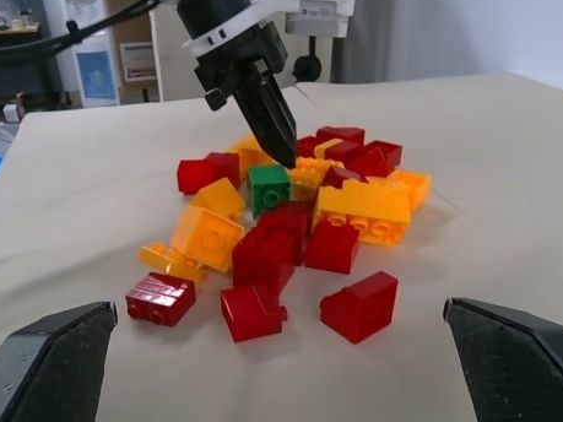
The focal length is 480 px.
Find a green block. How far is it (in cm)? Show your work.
Position in the image: (269, 182)
Edge pixels: (250, 192), (290, 189)
Size in pixels = √((290 - 250)² + (192 - 189)²) = 40 px
Actual size ≈ 3.1 cm
Distance from the camera = focal length · actual size / size in pixels = 480 · 3.1 / 40 = 37.2 cm
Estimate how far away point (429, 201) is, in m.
0.41
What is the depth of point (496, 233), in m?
0.36
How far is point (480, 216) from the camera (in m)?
0.38
